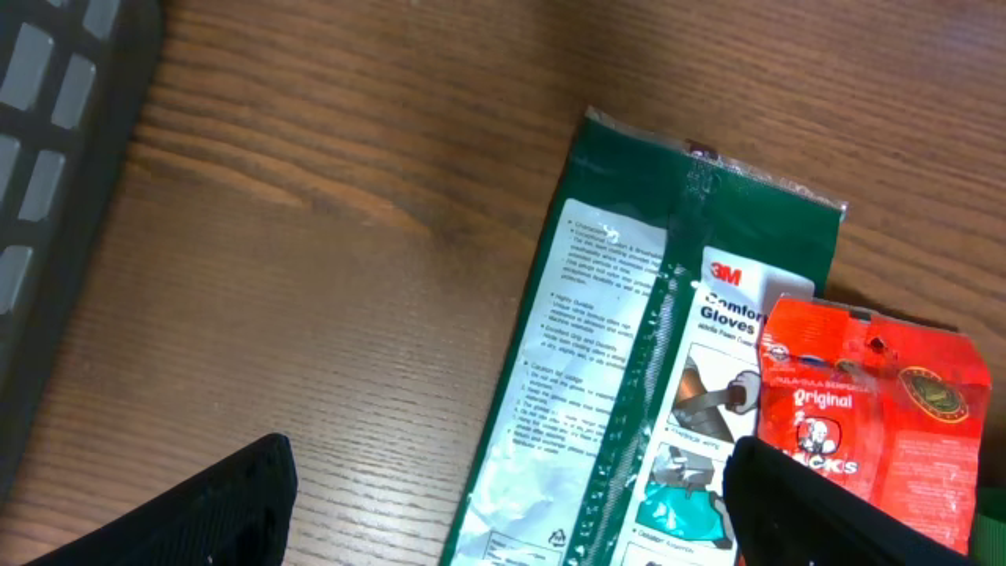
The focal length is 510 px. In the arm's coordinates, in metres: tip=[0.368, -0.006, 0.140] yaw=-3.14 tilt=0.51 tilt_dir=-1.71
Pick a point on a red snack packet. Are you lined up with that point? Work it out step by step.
Red snack packet: pixel (874, 379)
Where the gripper would land: (475, 369)
Offset right in the image ≈ 0.179 m
Offset up in the image ≈ -0.001 m
Image right, in the arm's axes = (cos(yaw), sin(yaw)) = (cos(-3.14), sin(-3.14)) = (-1.000, -0.002)
Image up, in the arm's axes = (-sin(yaw), cos(yaw)) = (0.002, -1.000)
Move = offset right × image right + offset up × image up = 0.179 × (-1.000, -0.002) + (-0.001) × (0.002, -1.000) = (-0.179, 0.001) m
New position = tip + move = (0.368, -0.006) + (-0.179, 0.001) = (0.189, -0.005) m
Distance to move = √((-0.179)² + 0.001²) = 0.179 m
Lined up (within 0.02 m)? 0.179 ≥ 0.02, so no
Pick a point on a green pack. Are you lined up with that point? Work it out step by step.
Green pack: pixel (682, 238)
Where the gripper would land: (475, 369)
Offset right in the image ≈ 0.098 m
Offset up in the image ≈ 0.064 m
Image right, in the arm's axes = (cos(yaw), sin(yaw)) = (cos(-3.14), sin(-3.14)) = (-1.000, -0.002)
Image up, in the arm's axes = (-sin(yaw), cos(yaw)) = (0.002, -1.000)
Move = offset right × image right + offset up × image up = 0.098 × (-1.000, -0.002) + 0.064 × (0.002, -1.000) = (-0.098, -0.064) m
New position = tip + move = (0.368, -0.006) + (-0.098, -0.064) = (0.270, -0.070) m
Distance to move = √((-0.098)² + (-0.064)²) = 0.117 m
Lined up (within 0.02 m)? 0.117 ≥ 0.02, so no
